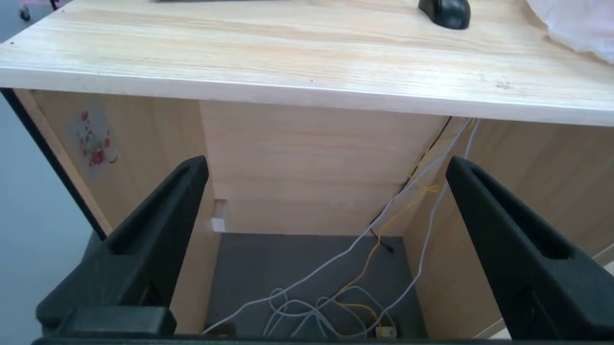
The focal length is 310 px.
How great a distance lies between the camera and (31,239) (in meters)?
1.085

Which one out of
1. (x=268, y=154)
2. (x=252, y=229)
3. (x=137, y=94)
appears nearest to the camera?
(x=137, y=94)

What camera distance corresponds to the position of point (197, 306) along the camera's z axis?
916 mm

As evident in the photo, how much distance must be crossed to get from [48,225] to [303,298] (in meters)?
0.943

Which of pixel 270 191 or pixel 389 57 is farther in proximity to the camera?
pixel 270 191

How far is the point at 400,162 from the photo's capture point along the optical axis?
0.975 meters

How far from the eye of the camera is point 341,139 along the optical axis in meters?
0.904

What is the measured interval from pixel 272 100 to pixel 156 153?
33.1cm

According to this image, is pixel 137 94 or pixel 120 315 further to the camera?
pixel 137 94

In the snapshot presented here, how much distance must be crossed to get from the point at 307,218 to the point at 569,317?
1.108 meters

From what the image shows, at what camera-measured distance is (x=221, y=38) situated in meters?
0.348

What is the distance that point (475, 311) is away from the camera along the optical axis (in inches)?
32.40

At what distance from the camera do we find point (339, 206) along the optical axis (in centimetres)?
112.4

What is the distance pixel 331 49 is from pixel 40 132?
30.9 centimetres

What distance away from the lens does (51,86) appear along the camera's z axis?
290mm

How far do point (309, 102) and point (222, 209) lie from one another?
32.97 inches

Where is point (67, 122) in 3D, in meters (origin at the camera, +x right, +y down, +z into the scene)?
(-0.243, -0.059, 0.329)

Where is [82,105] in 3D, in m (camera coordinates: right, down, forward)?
(-0.242, -0.080, 0.348)

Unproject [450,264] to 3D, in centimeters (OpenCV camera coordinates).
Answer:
(43.6, 25.2, 93.7)

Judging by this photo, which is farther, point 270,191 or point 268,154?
point 270,191

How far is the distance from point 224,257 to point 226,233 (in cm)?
9.4

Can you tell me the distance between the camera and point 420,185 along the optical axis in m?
1.047

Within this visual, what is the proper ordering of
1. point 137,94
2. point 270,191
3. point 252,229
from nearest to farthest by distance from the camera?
point 137,94, point 270,191, point 252,229
